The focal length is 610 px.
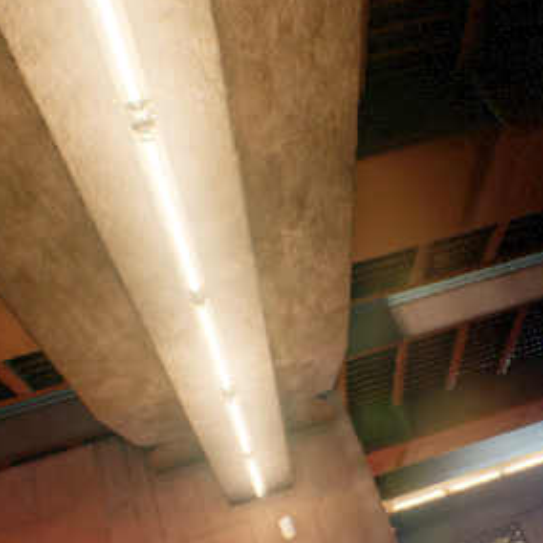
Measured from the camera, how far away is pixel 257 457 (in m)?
11.6

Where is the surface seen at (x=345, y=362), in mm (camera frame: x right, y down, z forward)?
(1955, 2446, 15812)

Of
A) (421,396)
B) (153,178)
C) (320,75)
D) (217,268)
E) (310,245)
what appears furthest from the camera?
(421,396)

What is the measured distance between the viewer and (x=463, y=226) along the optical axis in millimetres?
10356

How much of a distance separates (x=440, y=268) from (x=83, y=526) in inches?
396

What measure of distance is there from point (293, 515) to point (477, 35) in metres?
9.80

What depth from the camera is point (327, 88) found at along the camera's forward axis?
260 inches

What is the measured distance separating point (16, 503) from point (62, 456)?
1.45m

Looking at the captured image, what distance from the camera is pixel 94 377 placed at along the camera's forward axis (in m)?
9.16

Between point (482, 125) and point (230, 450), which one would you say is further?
point (230, 450)

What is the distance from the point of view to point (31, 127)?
6052 mm

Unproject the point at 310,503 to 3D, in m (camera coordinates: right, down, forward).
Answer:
(0.89, 5.29, 13.15)

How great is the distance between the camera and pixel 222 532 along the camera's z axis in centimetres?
1292

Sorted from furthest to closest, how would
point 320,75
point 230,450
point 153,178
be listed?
point 230,450, point 320,75, point 153,178

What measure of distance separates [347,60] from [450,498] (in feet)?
122

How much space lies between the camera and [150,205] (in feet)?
20.5

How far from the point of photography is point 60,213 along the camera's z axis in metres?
6.82

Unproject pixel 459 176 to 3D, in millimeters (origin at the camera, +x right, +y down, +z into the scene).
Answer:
(2840, -1337, 9420)

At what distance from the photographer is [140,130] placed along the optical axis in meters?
5.52

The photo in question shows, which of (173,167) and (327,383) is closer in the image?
(173,167)

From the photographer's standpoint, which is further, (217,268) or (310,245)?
(310,245)

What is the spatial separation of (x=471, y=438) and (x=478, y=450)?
13.9 feet

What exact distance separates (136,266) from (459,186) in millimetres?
5286
